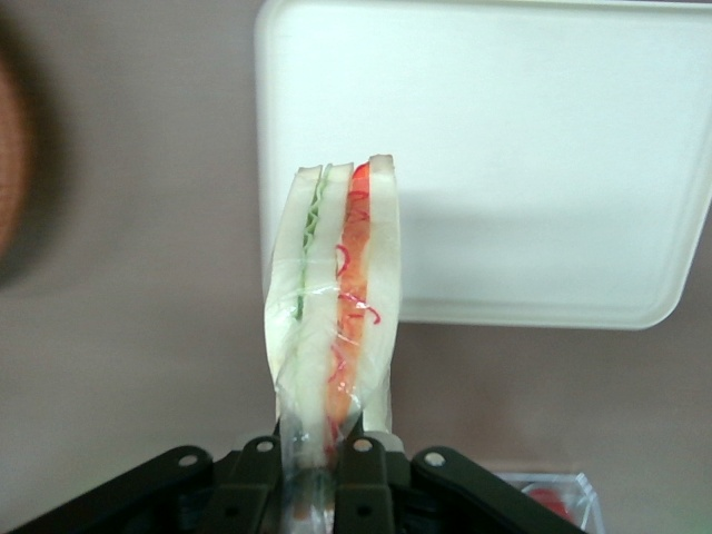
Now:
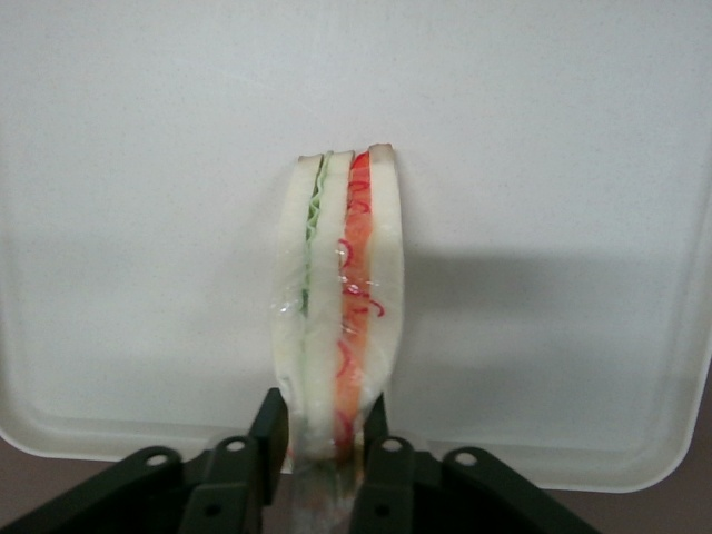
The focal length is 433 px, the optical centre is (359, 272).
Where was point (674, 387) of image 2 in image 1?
[674, 267]
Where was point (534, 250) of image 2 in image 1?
[600, 187]
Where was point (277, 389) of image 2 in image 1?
on the gripper
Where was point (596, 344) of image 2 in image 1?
[631, 242]
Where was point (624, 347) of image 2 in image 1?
[647, 244]
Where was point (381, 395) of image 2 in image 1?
on the gripper
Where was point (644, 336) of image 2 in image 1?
[659, 237]
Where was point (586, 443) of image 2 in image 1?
[621, 302]
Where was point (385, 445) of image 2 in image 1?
on the gripper
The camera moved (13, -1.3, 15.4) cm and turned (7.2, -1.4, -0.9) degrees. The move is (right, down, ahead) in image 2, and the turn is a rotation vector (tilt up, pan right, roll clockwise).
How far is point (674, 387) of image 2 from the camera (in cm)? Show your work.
In image 1: (674, 267)
Lens distortion: small
With the camera's turn undone = (674, 267) rotated by (-7.2, 1.4, 0.9) degrees = (692, 327)
Shift in y = 327 - 387 = -60 px
Pixels from centre = 327 - 272 = 55 px
Depth = (focal length * move down - pixels from centre * move ahead) / shift = (433 * (-1.3) - 55 * 15.4) / (-60) = (-562.9 - 847) / (-60) = -1409.9 / (-60) = 23.5 cm
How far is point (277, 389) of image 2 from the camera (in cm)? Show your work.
In image 1: it moves with the camera, so can't triangulate
Depth ~ 15.3 cm
